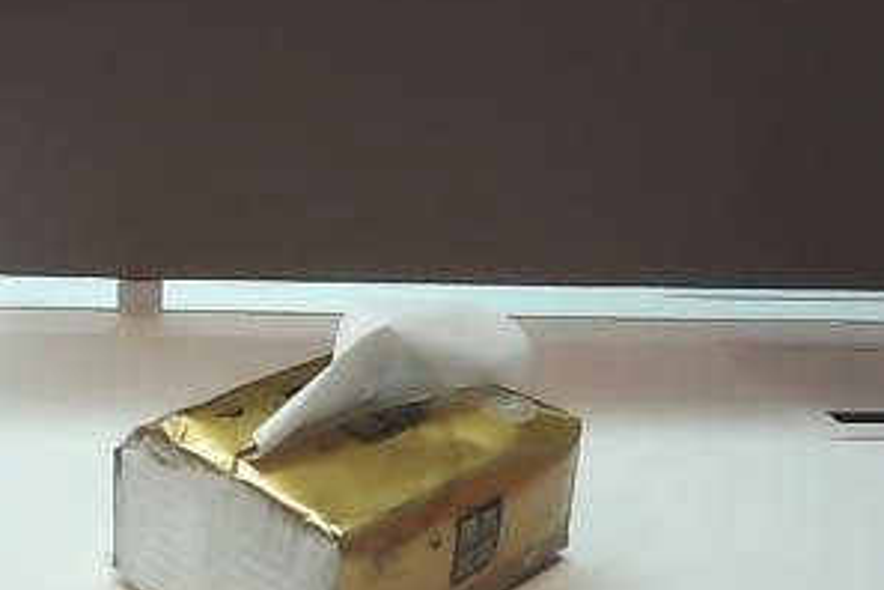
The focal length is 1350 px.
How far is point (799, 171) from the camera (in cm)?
70.3
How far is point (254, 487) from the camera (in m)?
0.406
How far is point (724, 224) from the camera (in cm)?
71.1
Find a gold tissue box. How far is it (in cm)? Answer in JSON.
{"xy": [328, 555], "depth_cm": 38.9}
